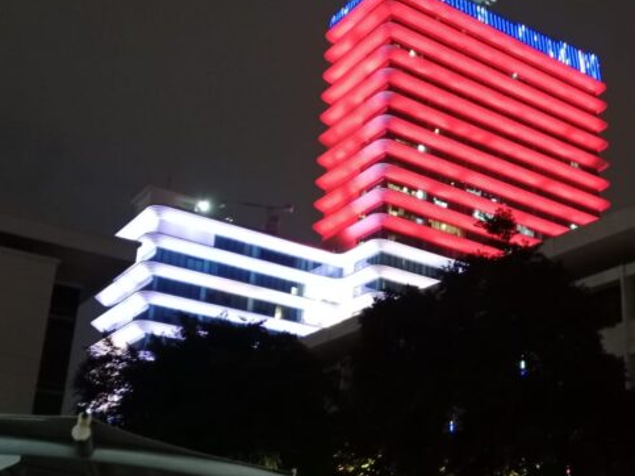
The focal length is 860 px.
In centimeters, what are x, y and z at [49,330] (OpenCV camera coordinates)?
(-1780, 629, 5961)

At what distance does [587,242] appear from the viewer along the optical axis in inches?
1952

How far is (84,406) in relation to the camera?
1265 inches

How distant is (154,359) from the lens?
3237 cm

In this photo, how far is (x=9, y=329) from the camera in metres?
52.4

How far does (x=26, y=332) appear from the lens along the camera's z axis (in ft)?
174

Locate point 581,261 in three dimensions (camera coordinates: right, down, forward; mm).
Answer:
(16295, 1380, 51721)

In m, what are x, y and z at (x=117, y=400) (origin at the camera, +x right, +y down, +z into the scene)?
(-7.49, 6.16, 33.16)

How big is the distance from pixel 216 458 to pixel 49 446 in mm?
1151

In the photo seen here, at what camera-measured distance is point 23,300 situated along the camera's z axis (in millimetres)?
53606

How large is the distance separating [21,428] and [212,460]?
4.35 ft

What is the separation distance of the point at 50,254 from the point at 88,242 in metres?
2.71

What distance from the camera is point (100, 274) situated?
61666mm

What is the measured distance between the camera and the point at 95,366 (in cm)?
3361

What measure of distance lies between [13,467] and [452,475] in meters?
18.1

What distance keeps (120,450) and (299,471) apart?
953 inches

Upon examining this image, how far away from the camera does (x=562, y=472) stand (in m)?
23.0
